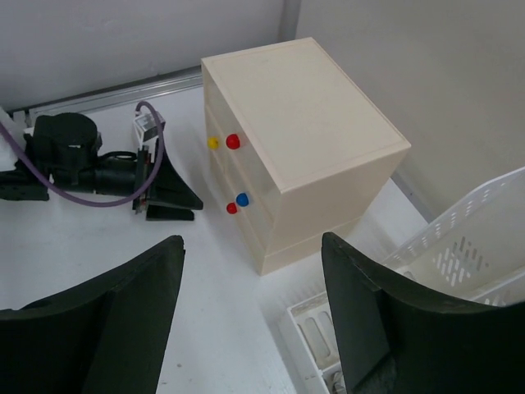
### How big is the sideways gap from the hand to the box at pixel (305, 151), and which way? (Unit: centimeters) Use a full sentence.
Seen from the wrist camera, the box at pixel (305, 151) is offset from the fingertips by 5.0 centimeters right.

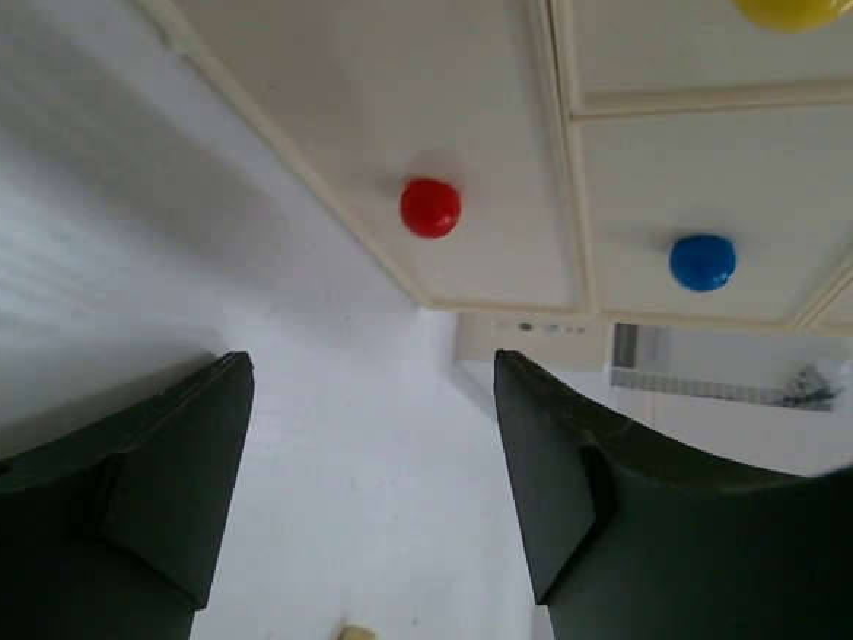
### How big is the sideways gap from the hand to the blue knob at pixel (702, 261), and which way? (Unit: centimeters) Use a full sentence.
Seen from the wrist camera, the blue knob at pixel (702, 261) is offset from the fingertips by 10.1 centimeters right.

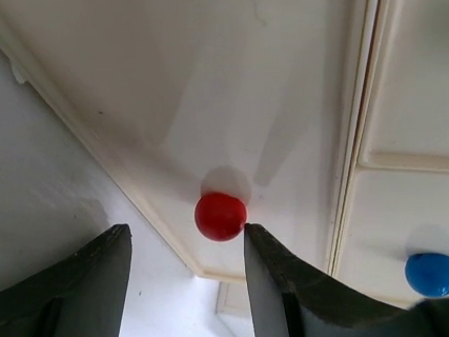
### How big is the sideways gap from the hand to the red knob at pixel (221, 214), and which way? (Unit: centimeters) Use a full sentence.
Seen from the wrist camera, the red knob at pixel (221, 214) is offset from the fingertips by 1.3 centimeters right.

